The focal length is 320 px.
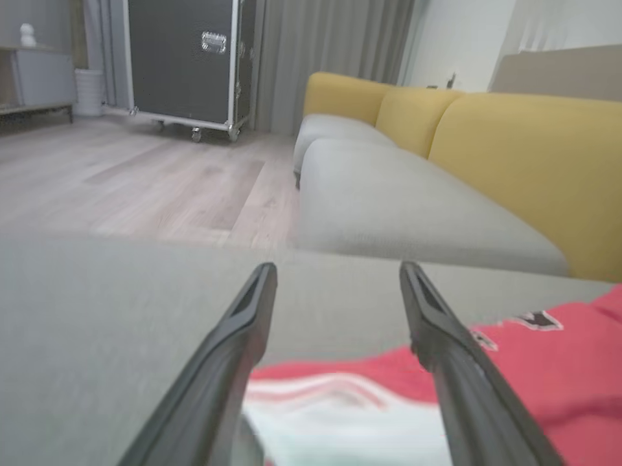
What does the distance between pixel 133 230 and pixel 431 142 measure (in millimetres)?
1397

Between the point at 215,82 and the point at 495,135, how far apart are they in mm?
1977

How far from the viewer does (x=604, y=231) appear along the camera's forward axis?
61.1cm

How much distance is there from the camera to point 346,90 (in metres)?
2.580

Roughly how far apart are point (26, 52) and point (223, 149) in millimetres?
1250

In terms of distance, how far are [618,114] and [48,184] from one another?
1978 millimetres

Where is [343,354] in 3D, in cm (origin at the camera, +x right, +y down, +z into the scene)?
(2.5, 9.2, 23.5)

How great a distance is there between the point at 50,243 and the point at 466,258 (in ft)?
2.056

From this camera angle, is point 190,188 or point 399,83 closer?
point 190,188

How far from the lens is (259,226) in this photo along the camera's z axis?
1333mm

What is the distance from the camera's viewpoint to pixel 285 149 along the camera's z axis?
9.258ft

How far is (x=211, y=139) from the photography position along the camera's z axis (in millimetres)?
2708

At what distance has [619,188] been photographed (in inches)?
23.34

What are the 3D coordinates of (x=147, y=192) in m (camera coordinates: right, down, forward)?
(-0.735, -0.182, 1.486)

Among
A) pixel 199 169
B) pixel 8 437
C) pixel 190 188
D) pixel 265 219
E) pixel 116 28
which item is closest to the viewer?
pixel 8 437

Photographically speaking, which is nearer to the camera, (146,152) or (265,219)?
(265,219)

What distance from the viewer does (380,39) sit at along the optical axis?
323.2cm

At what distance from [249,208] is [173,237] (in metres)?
0.417

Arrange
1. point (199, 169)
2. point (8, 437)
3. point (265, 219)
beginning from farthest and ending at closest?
point (199, 169)
point (265, 219)
point (8, 437)

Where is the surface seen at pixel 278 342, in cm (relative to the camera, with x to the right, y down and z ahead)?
(-2.5, 8.4, 24.1)

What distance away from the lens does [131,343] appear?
22.7cm

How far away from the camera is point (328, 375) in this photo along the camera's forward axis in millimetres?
193

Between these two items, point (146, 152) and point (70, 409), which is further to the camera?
point (146, 152)
